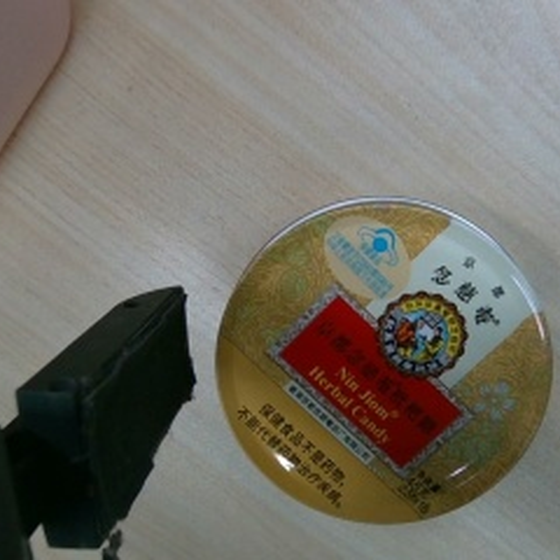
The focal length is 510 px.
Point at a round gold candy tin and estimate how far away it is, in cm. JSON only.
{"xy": [383, 360], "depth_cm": 10.4}
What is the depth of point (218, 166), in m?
0.122
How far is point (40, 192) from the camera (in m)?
0.125
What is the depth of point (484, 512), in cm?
13.5
